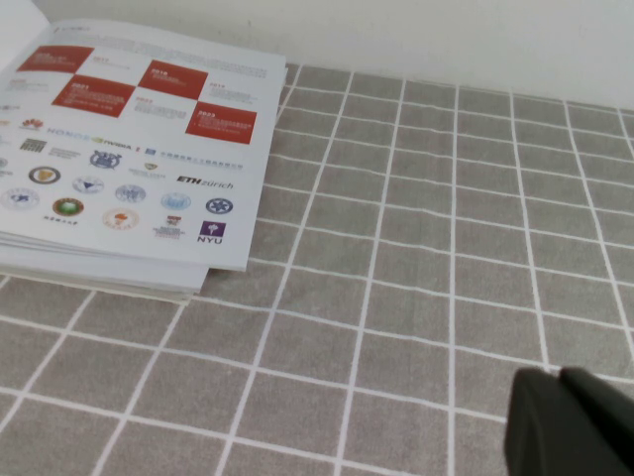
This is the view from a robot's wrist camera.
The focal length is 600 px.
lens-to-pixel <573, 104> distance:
53.8 cm.
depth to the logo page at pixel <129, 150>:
39.7 cm.
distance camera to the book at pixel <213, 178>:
38.9 cm.
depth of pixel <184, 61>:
49.4 cm.
